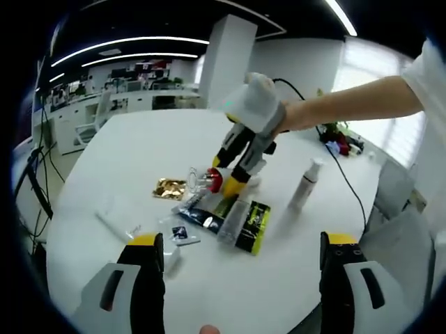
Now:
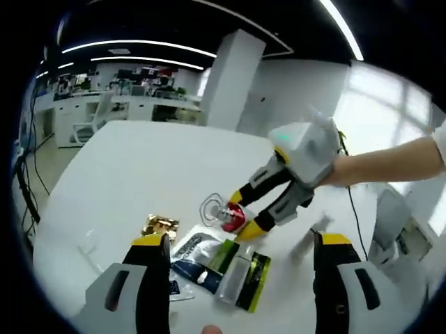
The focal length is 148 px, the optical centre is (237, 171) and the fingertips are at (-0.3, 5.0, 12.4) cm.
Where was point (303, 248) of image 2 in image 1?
[299, 196]
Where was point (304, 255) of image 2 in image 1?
[301, 204]
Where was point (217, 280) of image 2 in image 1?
[219, 225]
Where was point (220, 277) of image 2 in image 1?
[222, 223]
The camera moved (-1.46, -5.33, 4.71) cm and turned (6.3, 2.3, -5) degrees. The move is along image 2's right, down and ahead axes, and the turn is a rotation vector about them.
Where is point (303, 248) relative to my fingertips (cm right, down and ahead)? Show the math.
Match in image 1: (299, 196)
Lens distortion: too large to triangulate
Depth ≈ 23.8 cm
Right of the camera ≈ 12.8 cm
Down from the camera ≈ 14.8 cm
Offset = (right, down, depth) - fingertips = (12.8, 14.8, 23.8) - (-0.3, 5.0, 12.4) = (13.1, 9.8, 11.4) cm
Between the fingers? no
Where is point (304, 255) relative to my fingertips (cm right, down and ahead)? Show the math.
Match in image 1: (301, 204)
Lens distortion: too large to triangulate
Depth ≈ 24.3 cm
Right of the camera ≈ 13.6 cm
Down from the camera ≈ 16.9 cm
Offset = (right, down, depth) - fingertips = (13.6, 16.9, 24.3) - (-0.3, 5.0, 12.4) = (13.9, 11.9, 11.9) cm
Between the fingers? no
